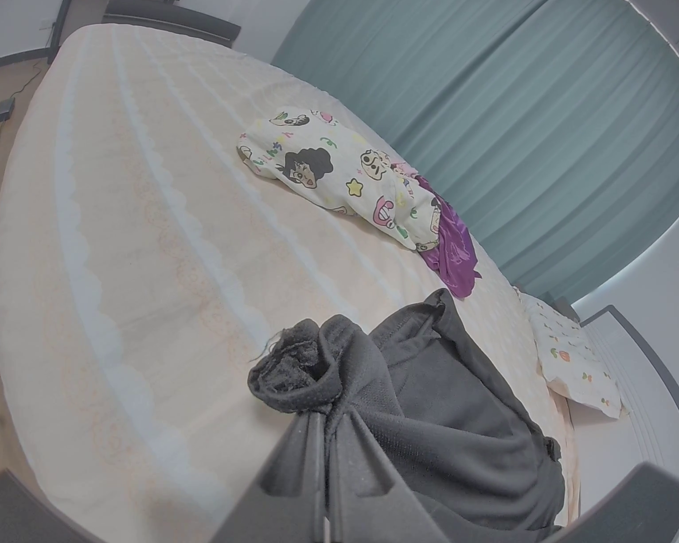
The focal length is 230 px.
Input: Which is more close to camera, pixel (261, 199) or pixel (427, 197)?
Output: pixel (261, 199)
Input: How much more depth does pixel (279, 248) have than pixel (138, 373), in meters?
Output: 0.108
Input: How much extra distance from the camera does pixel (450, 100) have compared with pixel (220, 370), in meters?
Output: 1.131
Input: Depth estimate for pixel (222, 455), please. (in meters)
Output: 0.078
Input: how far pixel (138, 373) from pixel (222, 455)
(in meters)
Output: 0.055
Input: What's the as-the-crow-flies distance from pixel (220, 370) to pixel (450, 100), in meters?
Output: 1.808
